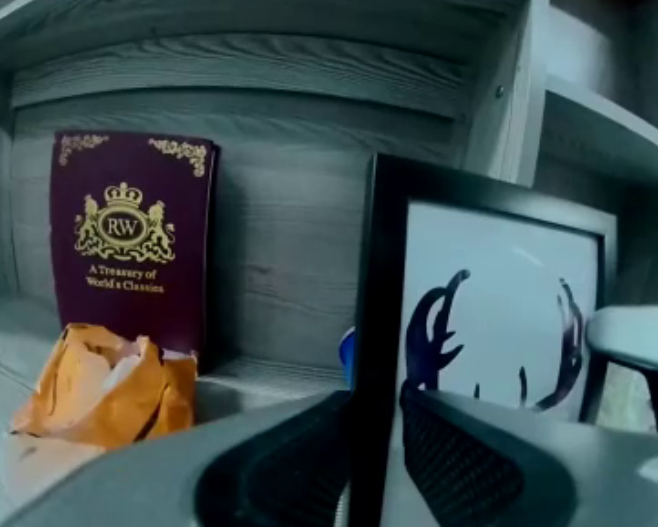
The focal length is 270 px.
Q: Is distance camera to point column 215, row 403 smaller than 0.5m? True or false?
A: true
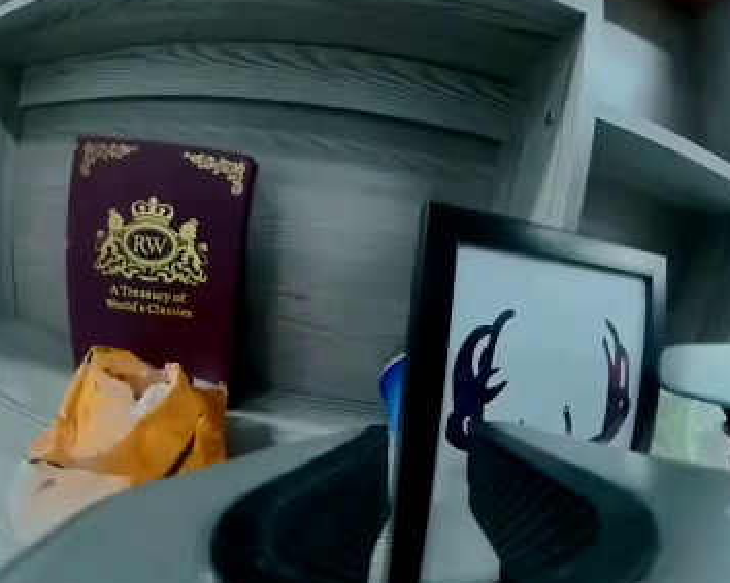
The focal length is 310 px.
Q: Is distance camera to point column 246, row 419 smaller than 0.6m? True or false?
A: true
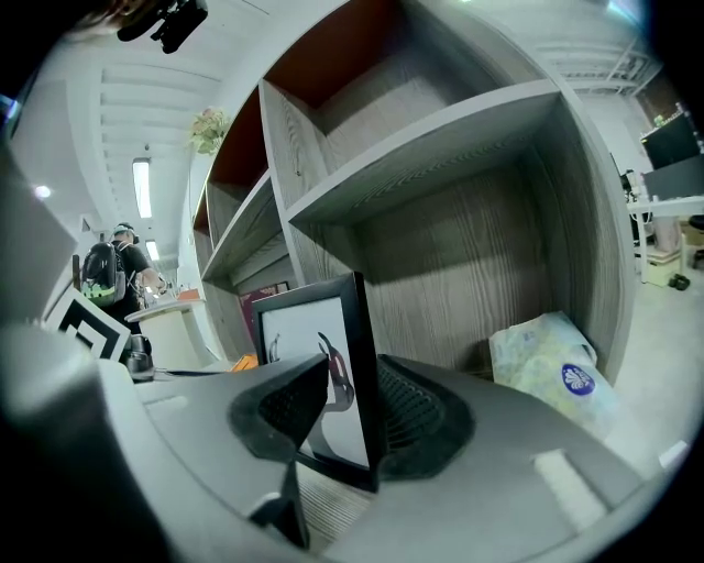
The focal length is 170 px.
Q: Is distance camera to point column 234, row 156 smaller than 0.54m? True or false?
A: true
